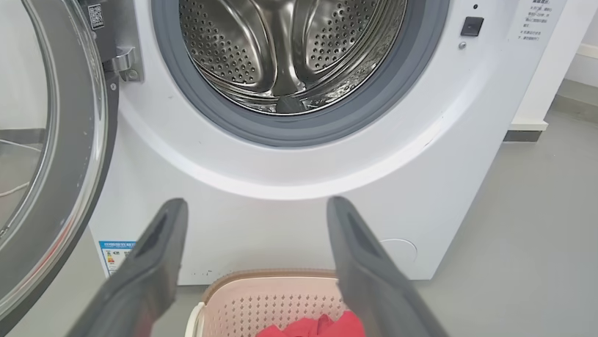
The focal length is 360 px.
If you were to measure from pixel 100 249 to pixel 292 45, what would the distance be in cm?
58.4

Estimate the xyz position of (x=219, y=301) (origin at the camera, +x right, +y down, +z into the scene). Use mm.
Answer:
(-115, 192, 497)

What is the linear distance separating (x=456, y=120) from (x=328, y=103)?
0.564 feet

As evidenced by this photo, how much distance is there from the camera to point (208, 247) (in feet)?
1.891

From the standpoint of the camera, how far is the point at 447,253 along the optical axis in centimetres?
81.9

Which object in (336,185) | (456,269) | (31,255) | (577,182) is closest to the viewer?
(31,255)

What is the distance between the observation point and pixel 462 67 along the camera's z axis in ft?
1.588

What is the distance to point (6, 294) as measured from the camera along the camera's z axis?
233 mm

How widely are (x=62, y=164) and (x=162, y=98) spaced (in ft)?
0.576

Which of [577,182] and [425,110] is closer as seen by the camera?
[425,110]

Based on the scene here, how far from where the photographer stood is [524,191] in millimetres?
1049

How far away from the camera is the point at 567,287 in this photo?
0.766 m

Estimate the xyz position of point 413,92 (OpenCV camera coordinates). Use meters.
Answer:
(0.151, -0.100, 0.497)

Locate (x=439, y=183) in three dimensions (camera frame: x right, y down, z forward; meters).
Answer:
(0.213, 0.023, 0.566)

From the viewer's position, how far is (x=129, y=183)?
487mm

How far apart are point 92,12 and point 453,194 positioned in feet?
1.782

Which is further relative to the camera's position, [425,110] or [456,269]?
[456,269]

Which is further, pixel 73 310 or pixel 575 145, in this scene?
pixel 575 145

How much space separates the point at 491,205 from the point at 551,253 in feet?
0.596

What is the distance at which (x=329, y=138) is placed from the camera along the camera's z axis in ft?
1.689

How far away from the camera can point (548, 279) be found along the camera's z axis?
2.564ft

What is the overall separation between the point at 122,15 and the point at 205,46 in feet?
1.239

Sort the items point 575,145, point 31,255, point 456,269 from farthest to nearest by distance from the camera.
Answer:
point 575,145 > point 456,269 > point 31,255
